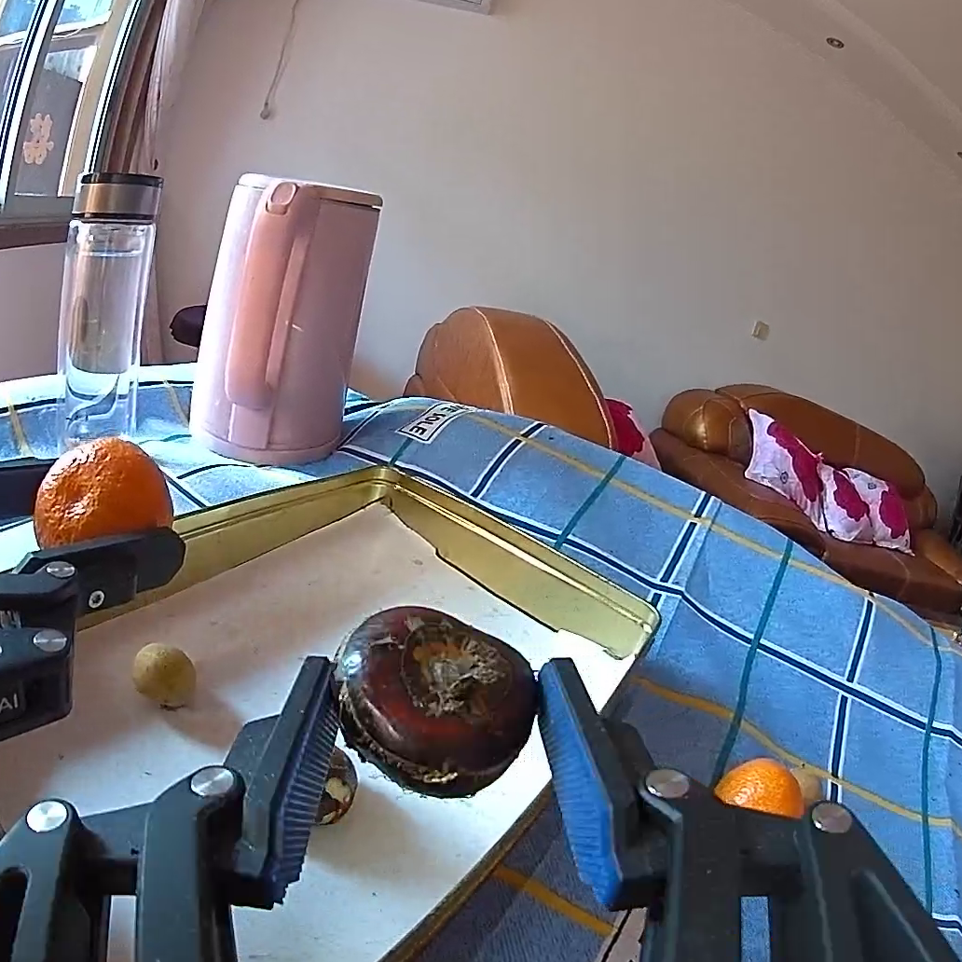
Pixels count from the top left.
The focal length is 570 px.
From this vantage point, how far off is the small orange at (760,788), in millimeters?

The small orange at (760,788) sits about 190 mm away.

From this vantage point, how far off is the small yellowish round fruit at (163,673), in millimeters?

The small yellowish round fruit at (163,673) sits about 196 mm away.

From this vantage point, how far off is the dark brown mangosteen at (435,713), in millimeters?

The dark brown mangosteen at (435,713) sits about 99 mm away.

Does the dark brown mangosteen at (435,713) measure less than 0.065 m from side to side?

yes

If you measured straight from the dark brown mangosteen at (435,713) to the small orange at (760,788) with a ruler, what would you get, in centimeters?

That's roughly 17.8 cm.

